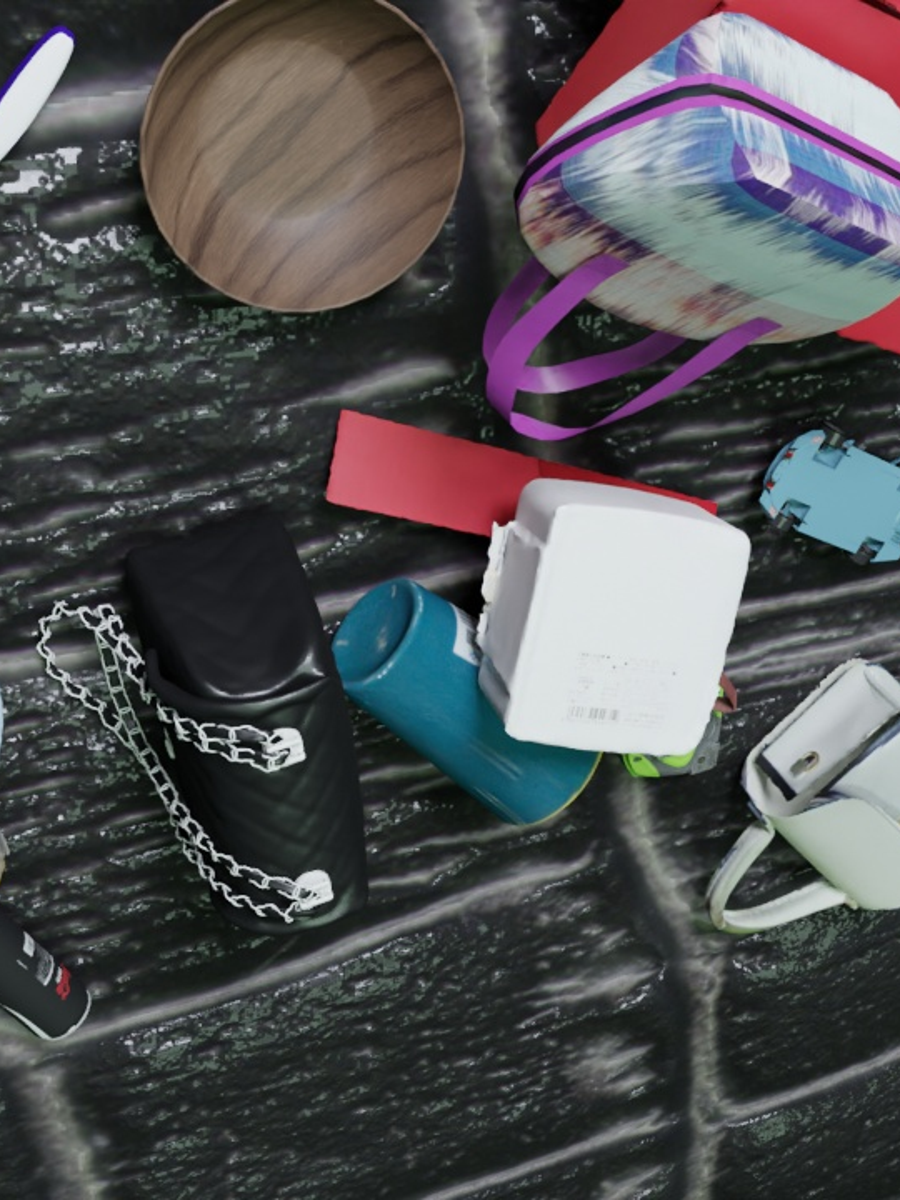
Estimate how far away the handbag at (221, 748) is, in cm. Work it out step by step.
Edges: (143, 545), (308, 928)
Actual size ≈ 17.3 cm
Size in pixels = √((308 - 143)² + (928 - 545)²) = 417 px
Focal length ≈ 1530 px
Depth = focal length · actual size / size in pixels = 1530 · 17.3 / 417 = 63.5 cm
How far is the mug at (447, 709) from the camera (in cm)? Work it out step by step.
Edges: (350, 610), (578, 794)
Actual size ≈ 13.7 cm
Size in pixels = √((578 - 350)² + (794 - 610)²) = 293 px
Depth = focal length · actual size / size in pixels = 1530 · 13.7 / 293 = 71.5 cm
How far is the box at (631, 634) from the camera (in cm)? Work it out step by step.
Edges: (617, 486), (617, 754)
Actual size ≈ 11.9 cm
Size in pixels = 754 - 486 = 268 px
Depth = focal length · actual size / size in pixels = 1530 · 11.9 / 268 = 67.9 cm
